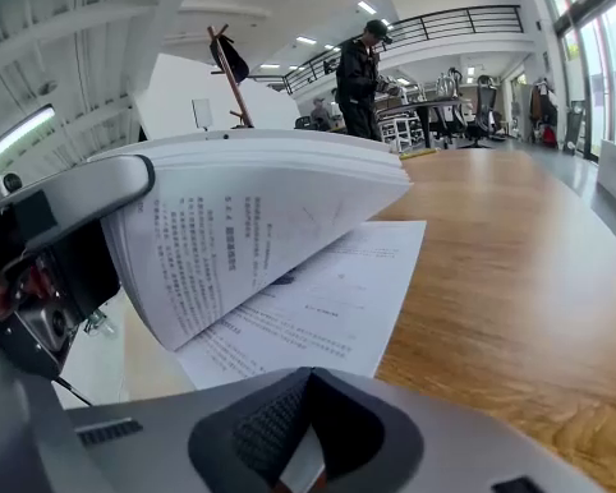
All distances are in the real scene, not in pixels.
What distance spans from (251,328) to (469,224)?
0.255m

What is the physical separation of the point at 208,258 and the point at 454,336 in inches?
6.79

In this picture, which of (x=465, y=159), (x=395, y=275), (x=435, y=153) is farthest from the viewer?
(x=435, y=153)

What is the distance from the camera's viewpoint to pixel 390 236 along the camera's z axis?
21.1 centimetres

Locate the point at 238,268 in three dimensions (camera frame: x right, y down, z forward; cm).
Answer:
(-5.6, 1.7, 14.9)

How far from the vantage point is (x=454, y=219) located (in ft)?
0.666

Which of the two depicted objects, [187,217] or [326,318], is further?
[326,318]

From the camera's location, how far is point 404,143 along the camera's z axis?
4.189m

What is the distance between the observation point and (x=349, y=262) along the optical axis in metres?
0.193

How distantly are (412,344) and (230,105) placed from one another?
434.1cm

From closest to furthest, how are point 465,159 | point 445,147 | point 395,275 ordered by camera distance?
point 395,275 < point 465,159 < point 445,147

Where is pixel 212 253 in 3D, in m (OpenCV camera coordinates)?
(-0.069, 0.004, 0.133)

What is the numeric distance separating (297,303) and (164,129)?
3.540 metres

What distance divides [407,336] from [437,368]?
0.091ft

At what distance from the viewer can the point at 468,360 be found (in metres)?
0.076

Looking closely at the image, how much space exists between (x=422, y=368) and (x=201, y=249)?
0.160 meters

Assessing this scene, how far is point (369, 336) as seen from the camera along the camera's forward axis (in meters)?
0.114

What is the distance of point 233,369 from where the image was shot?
0.119m

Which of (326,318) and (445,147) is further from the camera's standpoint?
(445,147)

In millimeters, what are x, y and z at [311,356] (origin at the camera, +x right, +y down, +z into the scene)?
(2, 72, 114)

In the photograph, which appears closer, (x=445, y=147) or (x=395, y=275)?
(x=395, y=275)

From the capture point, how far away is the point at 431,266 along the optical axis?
0.494ft

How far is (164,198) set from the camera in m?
0.106
